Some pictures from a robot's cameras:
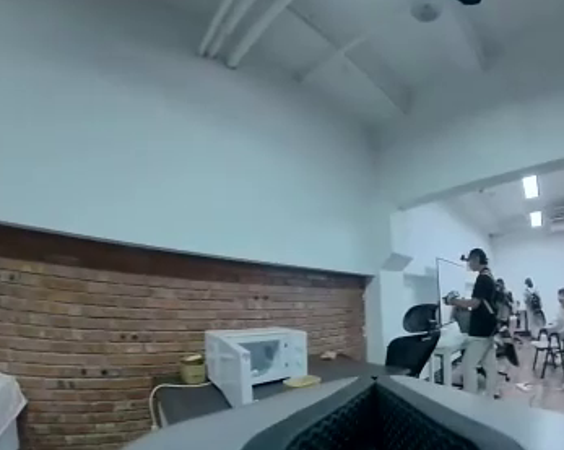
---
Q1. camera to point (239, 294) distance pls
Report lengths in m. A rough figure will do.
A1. 1.5

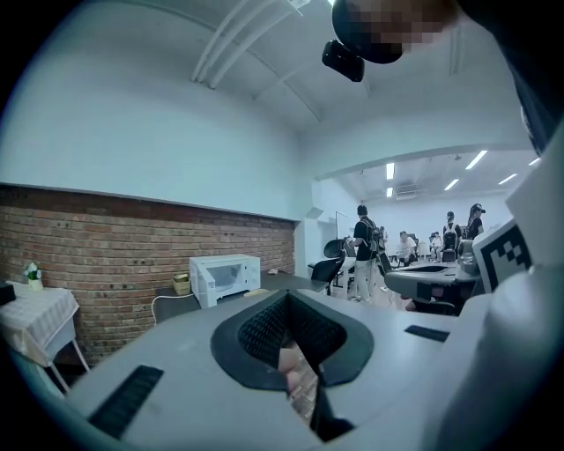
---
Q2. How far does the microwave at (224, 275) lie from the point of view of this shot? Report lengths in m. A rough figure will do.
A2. 0.9

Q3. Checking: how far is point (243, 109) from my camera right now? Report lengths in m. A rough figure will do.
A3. 1.2

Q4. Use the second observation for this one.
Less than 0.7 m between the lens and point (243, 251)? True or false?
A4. false

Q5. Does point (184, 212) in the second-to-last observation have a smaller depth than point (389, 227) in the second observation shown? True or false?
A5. true

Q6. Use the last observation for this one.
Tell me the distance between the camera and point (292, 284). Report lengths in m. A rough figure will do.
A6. 1.1

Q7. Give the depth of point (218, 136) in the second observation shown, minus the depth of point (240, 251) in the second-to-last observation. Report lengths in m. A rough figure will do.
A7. -0.4

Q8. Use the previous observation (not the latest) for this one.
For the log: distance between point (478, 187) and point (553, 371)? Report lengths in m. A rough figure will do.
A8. 2.8

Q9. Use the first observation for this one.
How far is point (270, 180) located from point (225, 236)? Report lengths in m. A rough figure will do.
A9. 0.5

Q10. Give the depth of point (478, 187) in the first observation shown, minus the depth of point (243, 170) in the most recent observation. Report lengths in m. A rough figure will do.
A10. 0.4

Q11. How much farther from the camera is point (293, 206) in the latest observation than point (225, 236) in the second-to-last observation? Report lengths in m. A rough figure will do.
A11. 0.4

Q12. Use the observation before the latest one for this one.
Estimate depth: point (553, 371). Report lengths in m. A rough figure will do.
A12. 1.5

